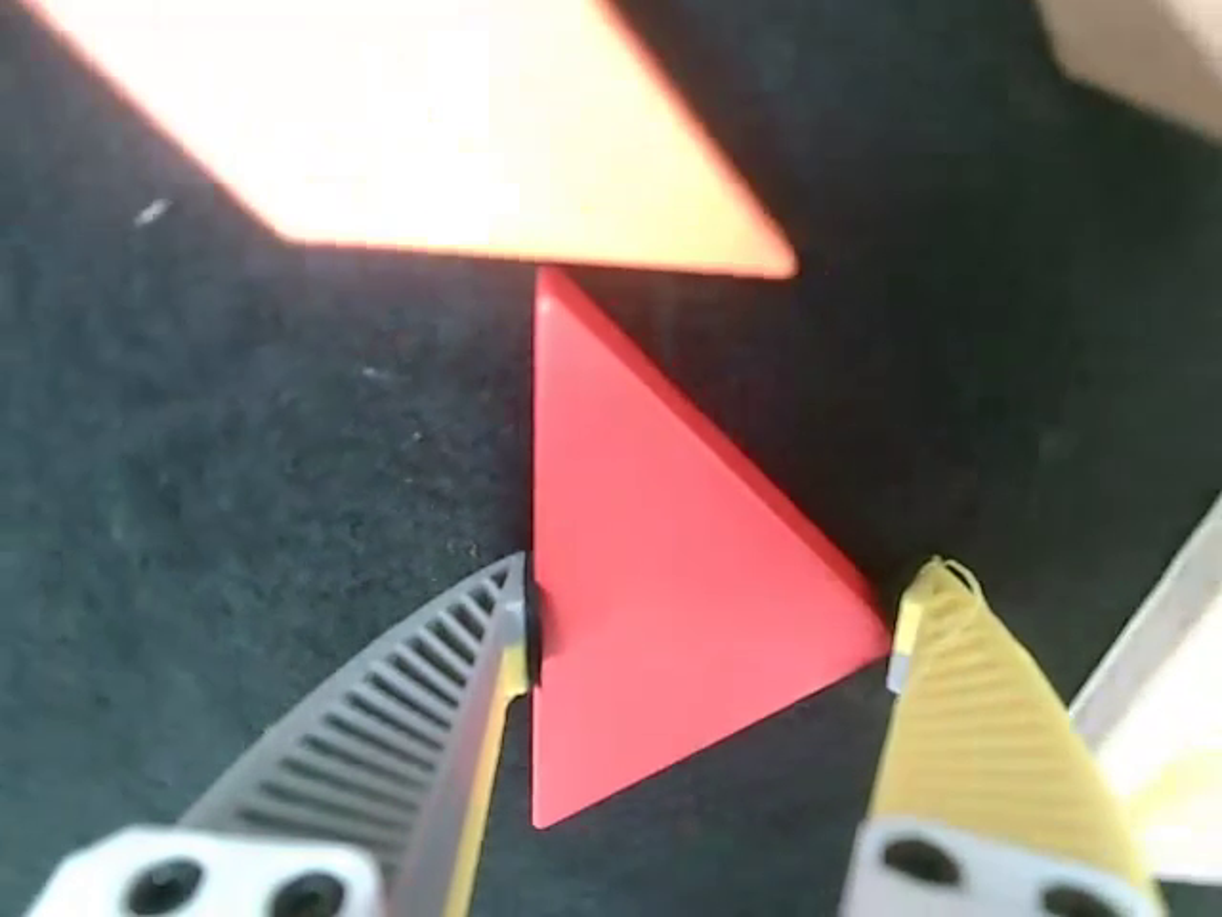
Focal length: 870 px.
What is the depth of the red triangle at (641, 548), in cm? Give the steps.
Real span ≈ 3.6 cm
Endpoints: (533, 550), (833, 547)
Span in pixels = √((833 − 533)² + (550 − 547)²) = 300 px
Distance = focal length × real span / span in pixels = 870 × 3.6 / 300 = 10.4 cm
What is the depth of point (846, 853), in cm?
14.6
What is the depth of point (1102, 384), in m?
0.091
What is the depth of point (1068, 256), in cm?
8.3
